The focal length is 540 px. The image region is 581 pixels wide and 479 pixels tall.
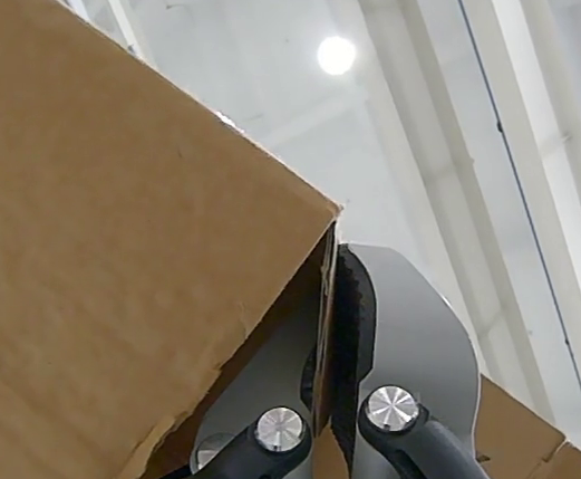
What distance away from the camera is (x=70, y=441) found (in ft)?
0.281

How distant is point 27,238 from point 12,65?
0.099ft

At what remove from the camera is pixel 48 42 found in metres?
0.097

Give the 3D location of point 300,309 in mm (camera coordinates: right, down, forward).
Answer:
(0, 14, 100)

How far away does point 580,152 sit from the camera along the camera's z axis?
3693 mm

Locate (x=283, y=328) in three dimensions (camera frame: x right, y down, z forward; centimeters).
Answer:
(-0.3, 1.7, 9.7)

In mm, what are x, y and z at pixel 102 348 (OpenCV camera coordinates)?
(-31, 18, 88)

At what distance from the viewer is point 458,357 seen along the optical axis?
89 millimetres

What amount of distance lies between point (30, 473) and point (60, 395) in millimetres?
13

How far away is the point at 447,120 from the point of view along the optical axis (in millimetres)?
4041

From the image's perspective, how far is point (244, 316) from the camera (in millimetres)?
86

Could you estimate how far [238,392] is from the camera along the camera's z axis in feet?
0.286

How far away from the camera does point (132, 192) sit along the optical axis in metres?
0.093

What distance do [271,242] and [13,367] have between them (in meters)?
0.046

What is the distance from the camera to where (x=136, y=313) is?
89mm
